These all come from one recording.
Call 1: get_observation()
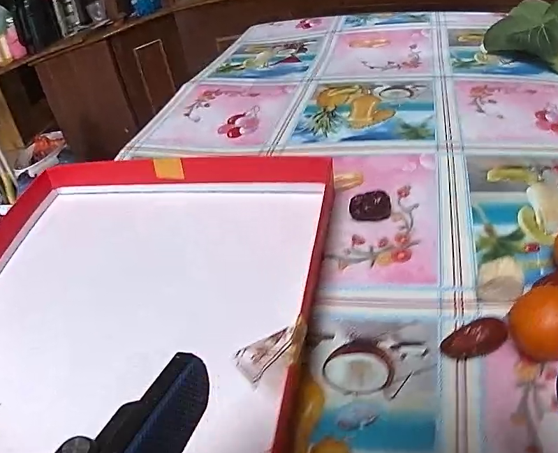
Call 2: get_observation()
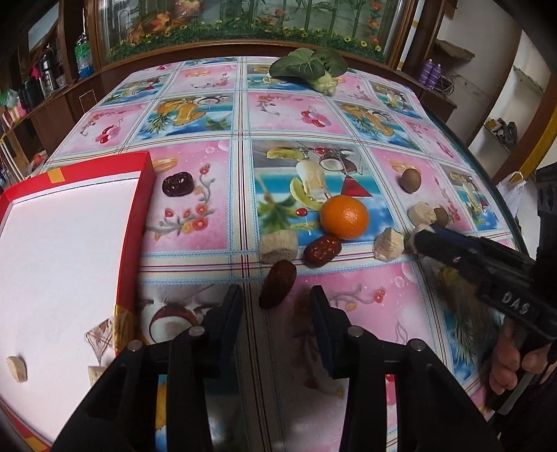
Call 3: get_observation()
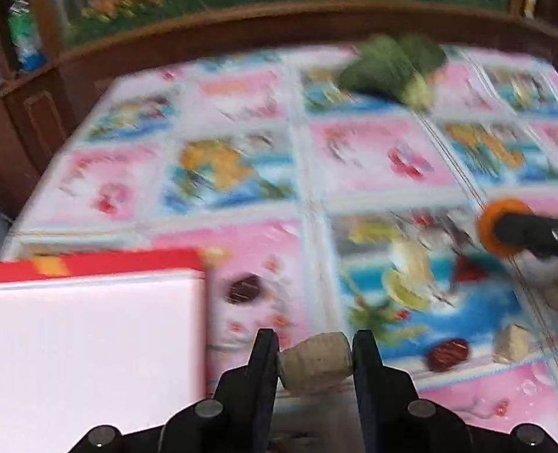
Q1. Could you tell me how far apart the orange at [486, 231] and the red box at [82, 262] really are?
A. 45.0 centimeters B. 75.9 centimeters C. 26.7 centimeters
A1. C

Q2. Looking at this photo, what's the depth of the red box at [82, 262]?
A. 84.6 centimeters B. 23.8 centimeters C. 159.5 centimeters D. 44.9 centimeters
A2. B

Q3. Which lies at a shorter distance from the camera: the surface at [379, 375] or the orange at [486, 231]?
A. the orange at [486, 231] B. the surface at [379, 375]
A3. B

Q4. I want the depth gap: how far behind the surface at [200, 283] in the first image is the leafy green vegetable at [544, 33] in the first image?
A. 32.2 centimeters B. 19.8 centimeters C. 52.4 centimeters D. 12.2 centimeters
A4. D

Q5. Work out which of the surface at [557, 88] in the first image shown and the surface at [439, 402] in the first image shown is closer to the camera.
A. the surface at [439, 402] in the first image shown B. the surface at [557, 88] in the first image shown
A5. A

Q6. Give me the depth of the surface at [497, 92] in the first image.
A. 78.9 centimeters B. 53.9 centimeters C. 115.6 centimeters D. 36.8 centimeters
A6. D

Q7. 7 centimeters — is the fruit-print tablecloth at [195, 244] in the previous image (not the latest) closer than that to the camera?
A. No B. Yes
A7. A

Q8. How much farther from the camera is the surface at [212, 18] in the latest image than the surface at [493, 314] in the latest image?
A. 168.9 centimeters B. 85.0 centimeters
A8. B

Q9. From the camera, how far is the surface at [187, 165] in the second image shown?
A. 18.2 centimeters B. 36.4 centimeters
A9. A

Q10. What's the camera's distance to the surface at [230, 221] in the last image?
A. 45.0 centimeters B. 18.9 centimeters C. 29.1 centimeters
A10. C

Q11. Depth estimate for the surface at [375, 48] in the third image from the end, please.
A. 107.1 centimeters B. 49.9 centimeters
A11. B

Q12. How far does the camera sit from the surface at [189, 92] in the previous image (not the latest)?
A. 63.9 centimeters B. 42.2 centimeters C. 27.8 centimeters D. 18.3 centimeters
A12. C

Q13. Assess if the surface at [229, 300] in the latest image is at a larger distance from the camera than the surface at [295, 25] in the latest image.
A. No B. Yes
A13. A

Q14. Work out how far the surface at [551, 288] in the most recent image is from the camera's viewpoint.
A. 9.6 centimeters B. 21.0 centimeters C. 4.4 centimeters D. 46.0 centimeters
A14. B

